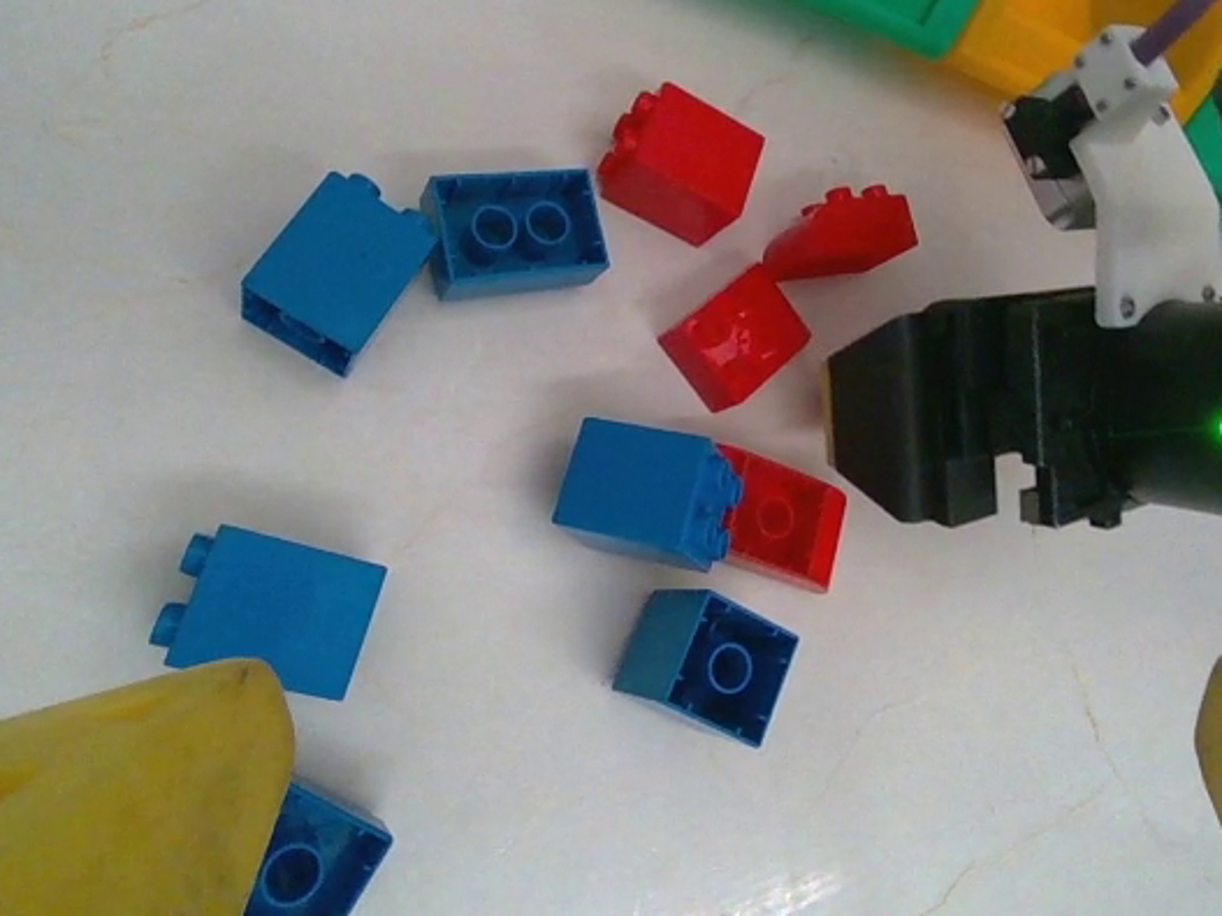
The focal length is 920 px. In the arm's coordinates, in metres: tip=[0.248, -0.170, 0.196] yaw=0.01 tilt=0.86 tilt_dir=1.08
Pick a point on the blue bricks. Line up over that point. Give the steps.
Blue bricks: at (657, 488)
Spot straight below the gripper: (417, 657)
Offset right in the picture ≈ 0.051 m
Offset up in the picture ≈ 0.044 m
Picture right, in the arm's axes = (cos(yaw), sin(yaw)) = (cos(0.01), sin(0.01)) = (1.000, 0.010)
Picture up, in the arm's axes = (-sin(yaw), cos(yaw)) = (-0.010, 1.000)
Move = offset right × picture right + offset up × picture up = 0.051 × (1.000, 0.010) + 0.044 × (-0.010, 1.000) = (0.051, 0.045) m
Goal = tip + move = (0.248, -0.170) + (0.051, 0.045) = (0.299, -0.125) m
Length of the move = √(0.051² + 0.045²) = 0.068 m
Lined up before the move (within 0.02 m)? 0.068 ≥ 0.02, so no
